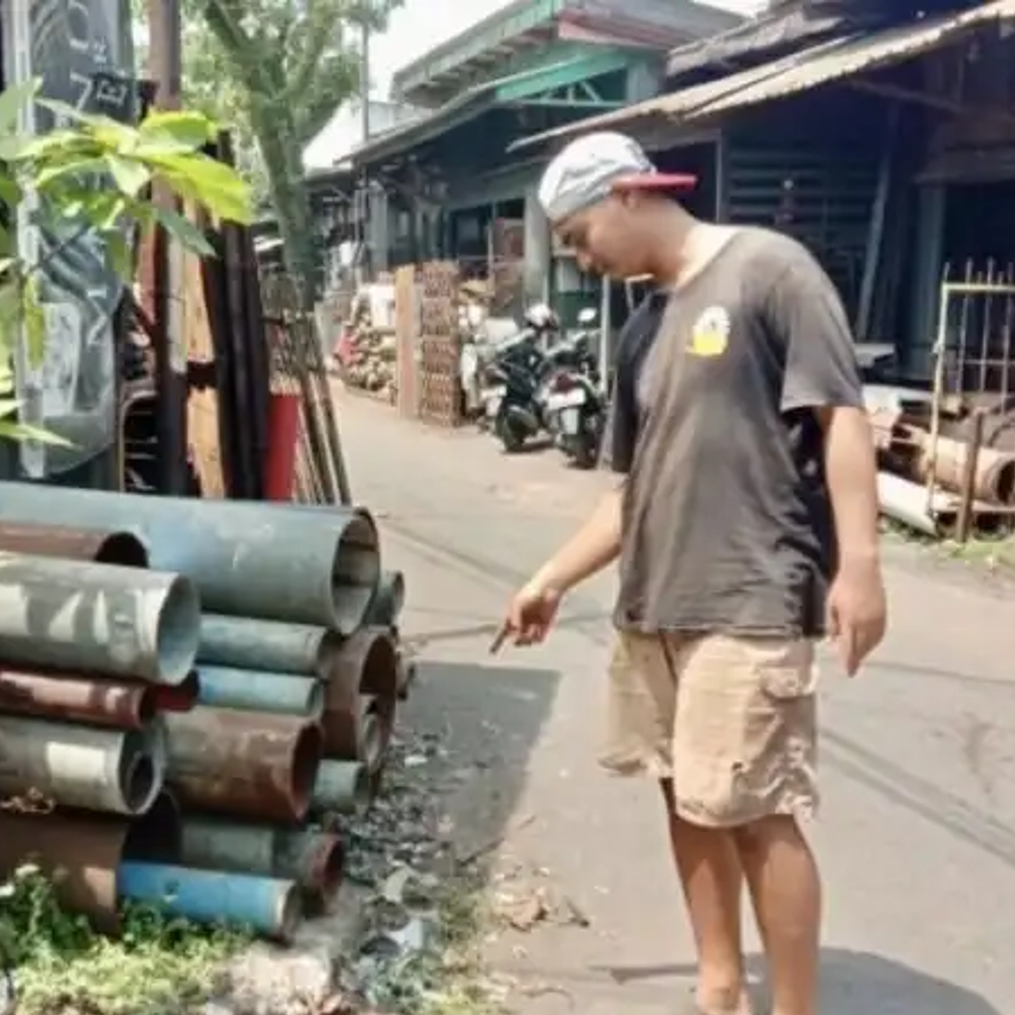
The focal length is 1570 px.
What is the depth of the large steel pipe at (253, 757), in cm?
393.9
